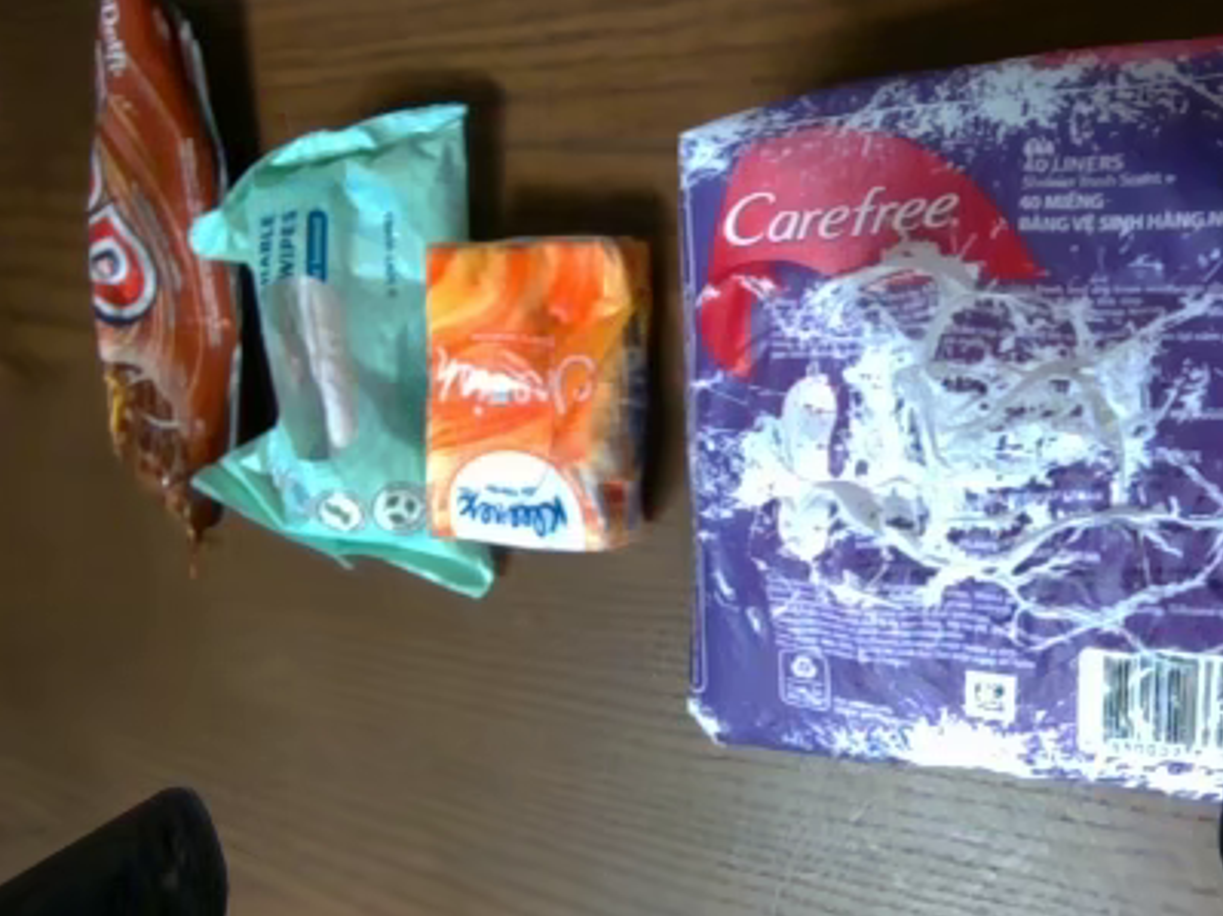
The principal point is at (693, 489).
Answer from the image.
Give three numbers, x, y, z, in cm: the position of the purple package relative to the camera, with axes x forward, y left, z up. Answer: (15.2, -5.9, 3.3)
In cm, what is the displacement from the camera's optical center to the teal packet? Use the axes x forward, y left, z up. Answer: (24.5, 8.7, 6.8)
